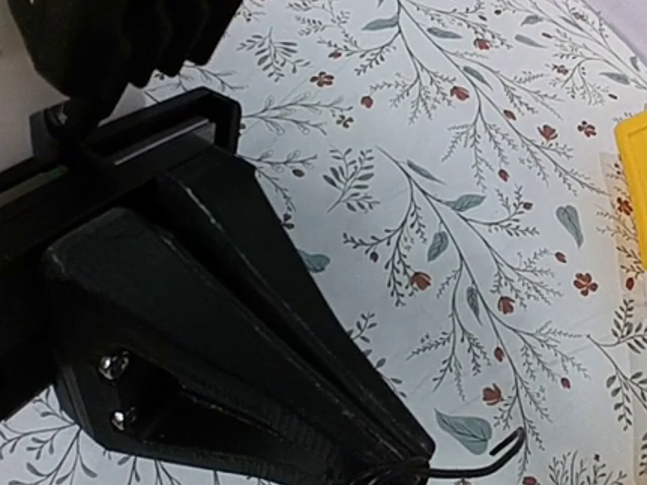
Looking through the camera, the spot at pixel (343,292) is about 0.286 m away.
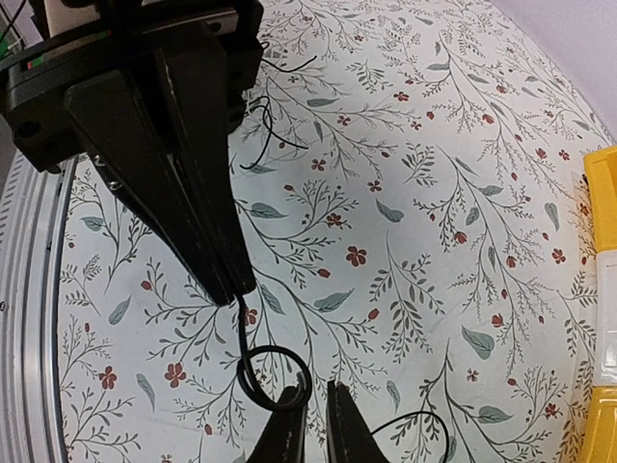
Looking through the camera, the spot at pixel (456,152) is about 0.302 m away.
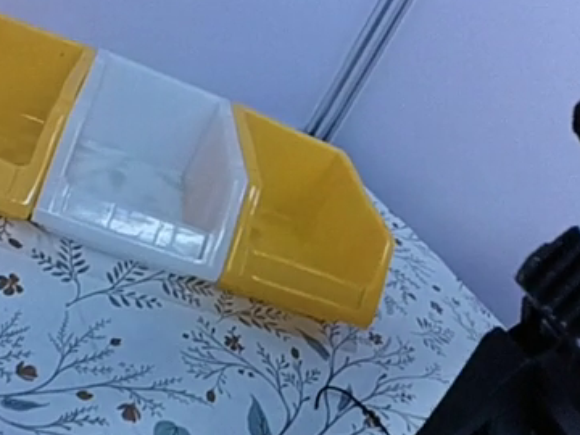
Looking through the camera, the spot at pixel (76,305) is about 0.295 m away.
